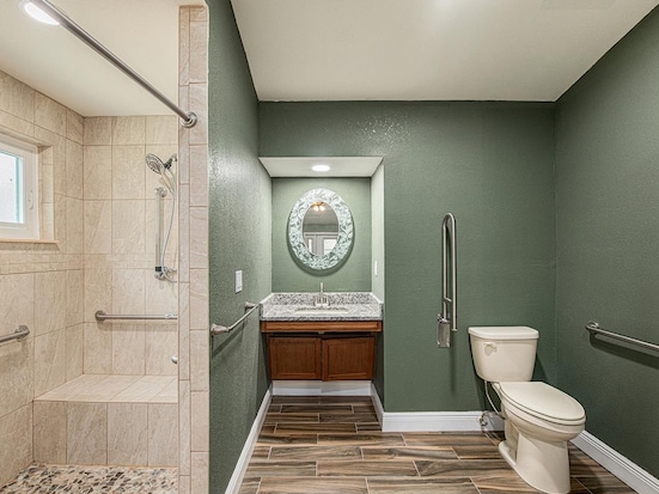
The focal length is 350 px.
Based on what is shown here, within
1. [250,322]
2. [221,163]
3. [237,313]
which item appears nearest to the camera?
[221,163]

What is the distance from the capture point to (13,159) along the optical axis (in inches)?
89.4

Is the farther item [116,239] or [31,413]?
[116,239]

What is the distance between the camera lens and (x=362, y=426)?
263 cm

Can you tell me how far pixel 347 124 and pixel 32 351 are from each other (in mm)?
2511

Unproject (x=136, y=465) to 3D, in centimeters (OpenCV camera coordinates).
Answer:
(-115, 132, 220)

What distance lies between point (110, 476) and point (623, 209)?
3.33 meters

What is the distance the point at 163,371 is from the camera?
2.67 meters

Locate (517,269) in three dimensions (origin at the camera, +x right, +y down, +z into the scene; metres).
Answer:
(1.42, 0.17, 2.59)

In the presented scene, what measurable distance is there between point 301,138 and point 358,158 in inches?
17.7

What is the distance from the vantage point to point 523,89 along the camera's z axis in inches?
96.3

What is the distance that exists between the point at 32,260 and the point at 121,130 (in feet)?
3.53

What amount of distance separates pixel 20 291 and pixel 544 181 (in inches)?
139

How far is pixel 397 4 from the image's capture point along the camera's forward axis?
1686 millimetres

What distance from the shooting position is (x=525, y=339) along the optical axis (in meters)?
2.34

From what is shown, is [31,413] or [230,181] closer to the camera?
[230,181]

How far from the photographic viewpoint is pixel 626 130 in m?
1.92

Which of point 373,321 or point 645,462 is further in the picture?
point 373,321

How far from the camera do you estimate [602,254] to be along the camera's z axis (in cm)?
211

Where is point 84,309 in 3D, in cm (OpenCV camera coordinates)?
(-178, 45, 268)

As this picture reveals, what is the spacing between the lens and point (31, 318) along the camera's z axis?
2.24m

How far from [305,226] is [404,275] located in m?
1.15

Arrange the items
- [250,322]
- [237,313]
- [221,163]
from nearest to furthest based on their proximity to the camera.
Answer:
[221,163] → [237,313] → [250,322]
